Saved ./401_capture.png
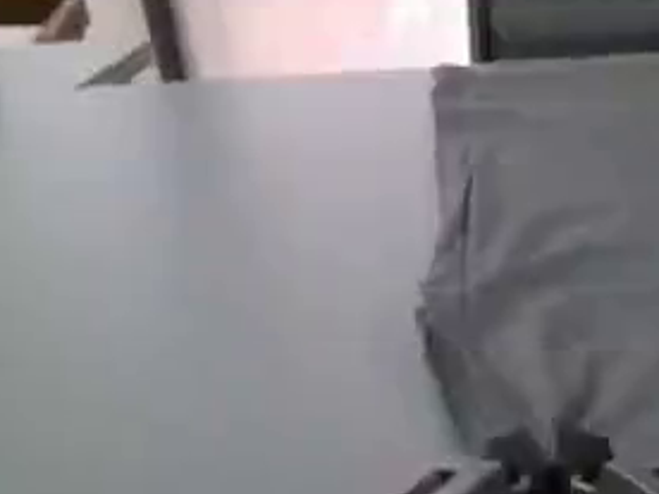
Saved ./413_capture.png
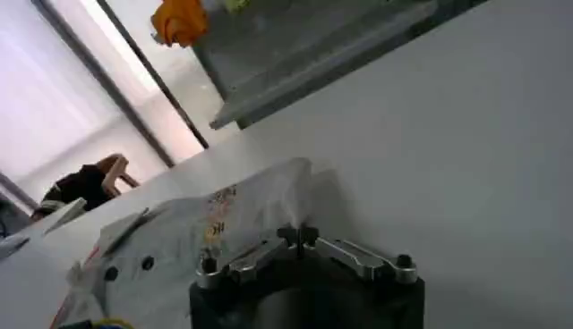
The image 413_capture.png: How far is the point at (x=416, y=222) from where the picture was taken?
about 20.8 cm
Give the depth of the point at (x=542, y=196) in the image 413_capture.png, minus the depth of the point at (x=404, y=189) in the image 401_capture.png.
-26.2 cm
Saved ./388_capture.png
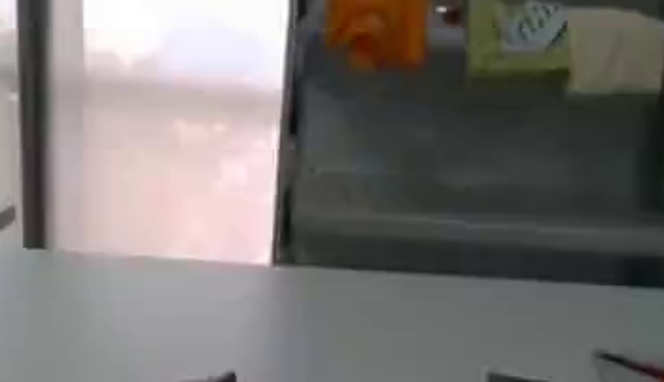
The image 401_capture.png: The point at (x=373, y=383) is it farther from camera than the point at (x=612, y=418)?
yes
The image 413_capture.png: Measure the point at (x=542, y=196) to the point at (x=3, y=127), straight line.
about 275.4 cm
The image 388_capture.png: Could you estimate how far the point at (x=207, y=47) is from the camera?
about 169.5 cm
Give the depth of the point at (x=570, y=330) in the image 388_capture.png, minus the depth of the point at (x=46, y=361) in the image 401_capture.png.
22.3 cm
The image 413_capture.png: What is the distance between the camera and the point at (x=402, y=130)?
about 31.2 cm
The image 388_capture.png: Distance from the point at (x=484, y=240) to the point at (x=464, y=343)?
about 73.5 cm
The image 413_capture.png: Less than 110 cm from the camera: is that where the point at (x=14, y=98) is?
no
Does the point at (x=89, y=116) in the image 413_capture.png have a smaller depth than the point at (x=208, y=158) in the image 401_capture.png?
no
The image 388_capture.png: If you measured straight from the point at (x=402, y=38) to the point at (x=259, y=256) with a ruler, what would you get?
about 86.1 cm
